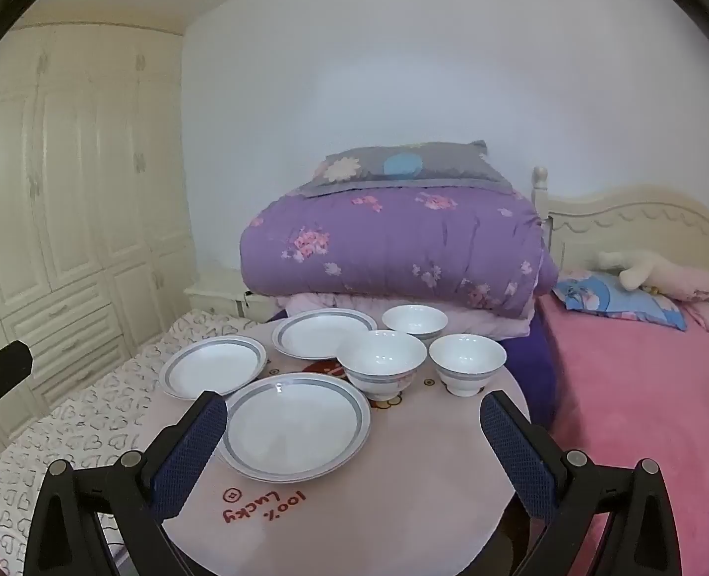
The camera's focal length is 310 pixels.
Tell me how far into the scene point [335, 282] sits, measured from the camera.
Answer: roughly 88.2 cm
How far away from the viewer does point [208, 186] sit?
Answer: roughly 176.4 cm
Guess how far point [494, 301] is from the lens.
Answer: roughly 74.5 cm
